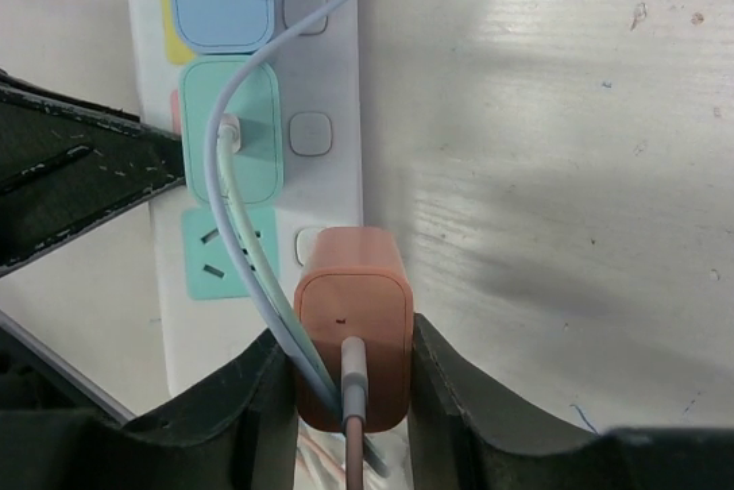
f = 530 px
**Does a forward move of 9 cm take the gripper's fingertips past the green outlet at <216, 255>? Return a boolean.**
true

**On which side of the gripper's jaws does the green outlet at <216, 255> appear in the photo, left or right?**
left

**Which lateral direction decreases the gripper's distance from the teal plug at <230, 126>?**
left

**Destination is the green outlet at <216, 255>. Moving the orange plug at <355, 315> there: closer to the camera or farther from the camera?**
farther

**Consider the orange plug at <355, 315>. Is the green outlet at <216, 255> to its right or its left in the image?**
left

